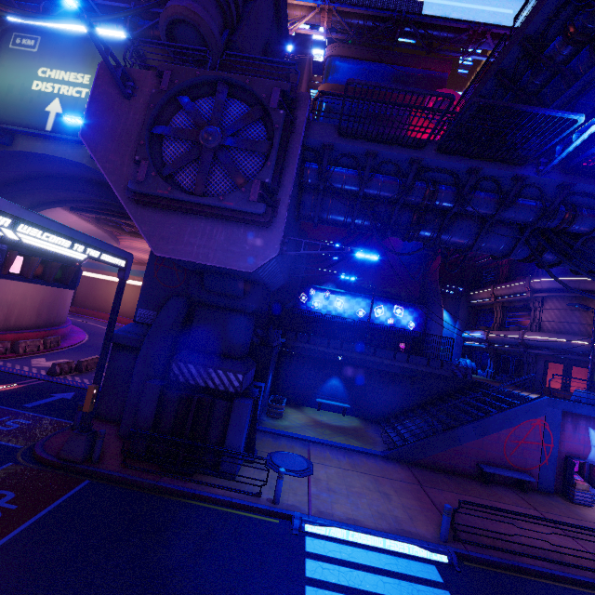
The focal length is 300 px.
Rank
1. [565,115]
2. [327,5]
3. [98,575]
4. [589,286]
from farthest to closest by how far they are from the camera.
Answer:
1. [327,5]
2. [589,286]
3. [565,115]
4. [98,575]

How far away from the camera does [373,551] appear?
8664 millimetres

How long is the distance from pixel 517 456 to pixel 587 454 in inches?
146

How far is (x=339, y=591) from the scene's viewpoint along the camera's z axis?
710cm

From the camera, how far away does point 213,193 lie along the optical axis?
29.7ft

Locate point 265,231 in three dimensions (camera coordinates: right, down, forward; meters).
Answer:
(-1.01, -2.09, 9.36)

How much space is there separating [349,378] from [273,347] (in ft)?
26.7

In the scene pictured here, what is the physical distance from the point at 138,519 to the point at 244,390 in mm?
5270

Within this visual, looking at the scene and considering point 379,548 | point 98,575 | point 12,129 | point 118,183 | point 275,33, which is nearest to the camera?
point 98,575

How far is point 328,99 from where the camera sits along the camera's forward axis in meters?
32.3

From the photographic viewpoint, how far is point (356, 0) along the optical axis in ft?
102

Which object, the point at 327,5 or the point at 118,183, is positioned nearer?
the point at 118,183

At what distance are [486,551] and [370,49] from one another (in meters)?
42.3

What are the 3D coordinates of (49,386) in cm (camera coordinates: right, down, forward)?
(-1403, 503, 1684)

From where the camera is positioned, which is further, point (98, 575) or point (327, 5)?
point (327, 5)

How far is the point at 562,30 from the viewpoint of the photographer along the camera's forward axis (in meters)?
10.7

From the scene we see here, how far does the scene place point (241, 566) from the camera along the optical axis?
7.27m

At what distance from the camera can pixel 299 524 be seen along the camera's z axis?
29.6 ft

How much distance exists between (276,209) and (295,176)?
1256 mm

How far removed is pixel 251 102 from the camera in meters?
9.22

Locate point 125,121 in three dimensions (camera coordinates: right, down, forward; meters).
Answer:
(-5.72, -5.84, 9.87)

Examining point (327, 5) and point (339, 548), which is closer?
point (339, 548)

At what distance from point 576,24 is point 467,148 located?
5.96m
